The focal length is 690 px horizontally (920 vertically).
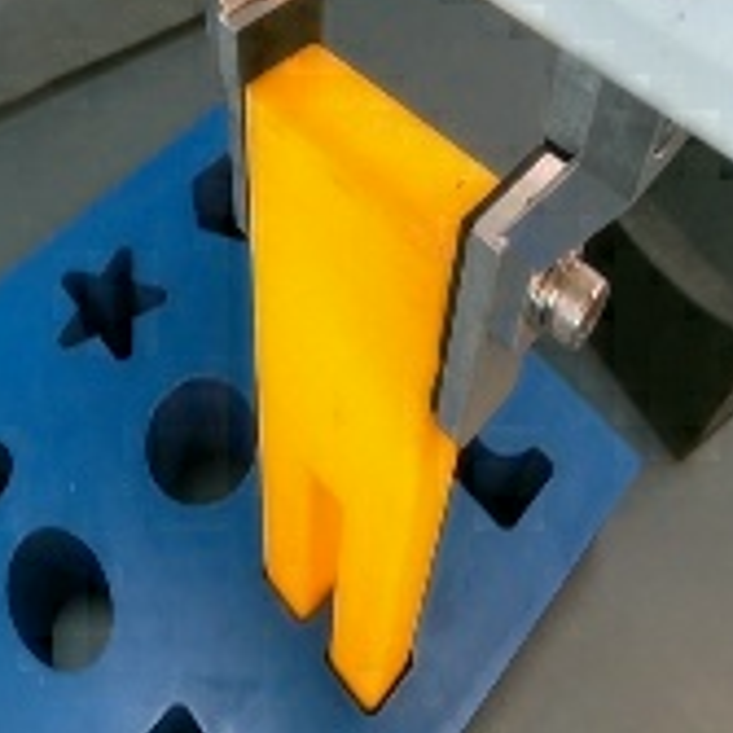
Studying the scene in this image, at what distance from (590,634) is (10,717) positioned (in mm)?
225

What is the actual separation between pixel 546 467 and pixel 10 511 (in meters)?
0.202

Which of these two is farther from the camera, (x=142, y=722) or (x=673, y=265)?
(x=673, y=265)

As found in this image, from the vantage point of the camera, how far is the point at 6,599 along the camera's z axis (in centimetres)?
22.7

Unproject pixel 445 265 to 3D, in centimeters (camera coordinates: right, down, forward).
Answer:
(1.3, -1.2, 11.6)

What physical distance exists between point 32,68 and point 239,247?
0.193 meters

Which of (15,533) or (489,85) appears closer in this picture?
(15,533)

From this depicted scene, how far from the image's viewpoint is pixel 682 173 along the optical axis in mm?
388

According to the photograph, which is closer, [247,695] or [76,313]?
[247,695]

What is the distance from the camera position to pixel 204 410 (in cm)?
28.4

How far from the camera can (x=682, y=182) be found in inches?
15.27

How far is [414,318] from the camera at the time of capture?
0.126 m

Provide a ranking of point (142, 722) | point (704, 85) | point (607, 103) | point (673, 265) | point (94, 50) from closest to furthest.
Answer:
point (704, 85)
point (607, 103)
point (142, 722)
point (673, 265)
point (94, 50)

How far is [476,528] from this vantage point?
25.3 cm

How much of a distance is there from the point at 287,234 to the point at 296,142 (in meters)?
0.017

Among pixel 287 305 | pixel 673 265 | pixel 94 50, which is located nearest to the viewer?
pixel 287 305

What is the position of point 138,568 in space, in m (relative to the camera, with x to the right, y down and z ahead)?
(-0.081, 0.054, 0.236)

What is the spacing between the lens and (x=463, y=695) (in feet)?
0.743

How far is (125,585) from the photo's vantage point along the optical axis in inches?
9.16

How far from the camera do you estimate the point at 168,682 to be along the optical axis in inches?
8.65

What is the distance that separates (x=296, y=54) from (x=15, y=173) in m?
0.305

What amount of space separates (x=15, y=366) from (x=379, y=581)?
0.579 ft

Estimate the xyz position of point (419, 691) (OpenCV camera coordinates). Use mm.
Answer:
(18, 82, 226)
